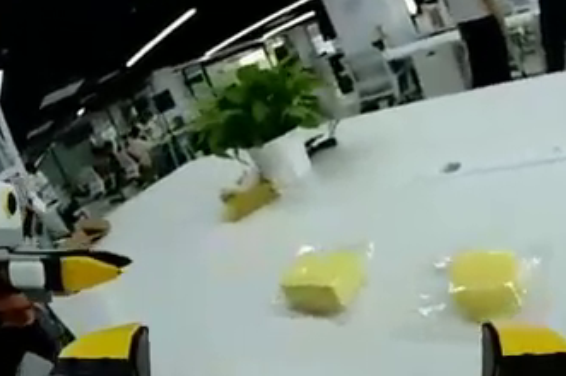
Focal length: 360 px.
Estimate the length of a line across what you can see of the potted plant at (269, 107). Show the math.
Physical size ≈ 26.2 cm
Opposite edges: (248, 154), (290, 62)
Apparent size = √((290 - 248)² + (154 - 62)²) = 101 px
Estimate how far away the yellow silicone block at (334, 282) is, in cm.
46.8
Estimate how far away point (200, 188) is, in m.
1.341
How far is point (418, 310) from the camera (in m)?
0.372
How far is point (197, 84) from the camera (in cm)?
582.5
